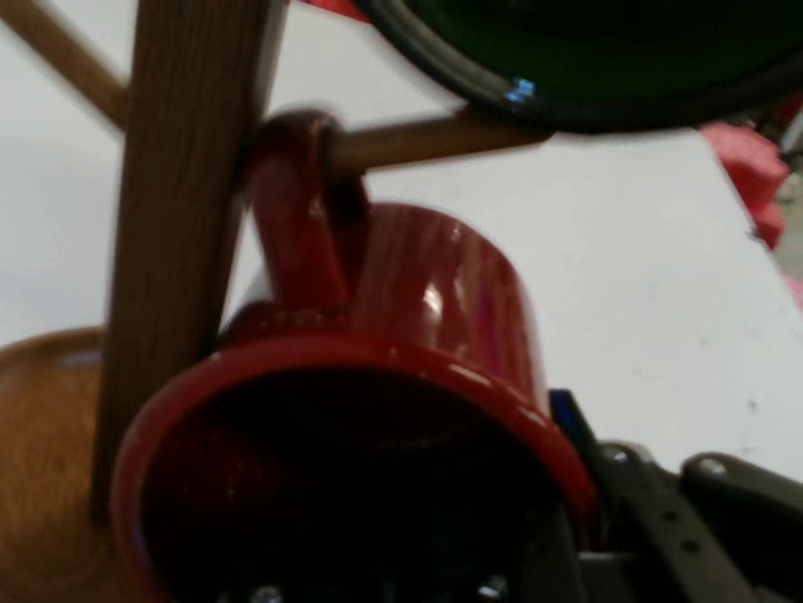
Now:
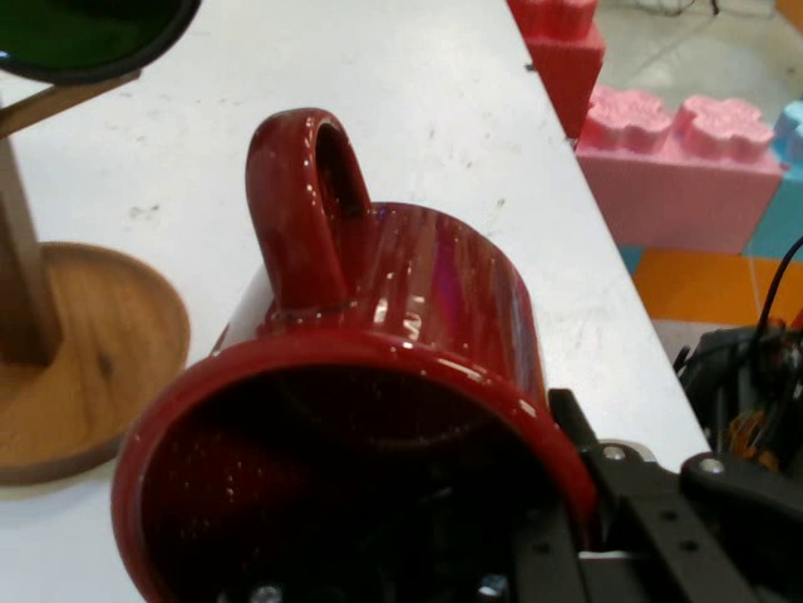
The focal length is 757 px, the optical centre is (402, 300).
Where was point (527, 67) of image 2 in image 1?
[751, 234]
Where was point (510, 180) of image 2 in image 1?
[758, 376]
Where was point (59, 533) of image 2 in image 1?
out of view
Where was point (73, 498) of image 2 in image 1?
out of view
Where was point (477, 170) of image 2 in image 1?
[714, 352]
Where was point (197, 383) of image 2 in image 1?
on the gripper
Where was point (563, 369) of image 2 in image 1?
out of view
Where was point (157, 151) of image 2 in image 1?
hidden
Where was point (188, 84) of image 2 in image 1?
hidden
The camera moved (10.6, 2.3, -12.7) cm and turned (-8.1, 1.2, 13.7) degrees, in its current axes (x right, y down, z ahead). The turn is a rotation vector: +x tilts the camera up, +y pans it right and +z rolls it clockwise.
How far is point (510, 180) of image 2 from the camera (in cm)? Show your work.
Same point in image 1: (758, 376)
Lens distortion: small
Without the rotation = (758, 376) rotated by (8.1, -1.2, -13.7) degrees = (735, 185)
Disparity in x = 735 − 510 = 225 px
Pixels from centre = 735 − 402 = 333 px
Depth = (focal length × move right − pixels from centre × move ahead) / disparity = (757 × 10.6 − 333 × (-12.7)) / 225 = (8024.2 − (-4229.1)) / 225 = 12253.3 / 225 = 54.5 cm
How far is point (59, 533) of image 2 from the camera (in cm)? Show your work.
Same point in image 1: out of view, so can't triangulate
Depth ≈ 31.8 cm
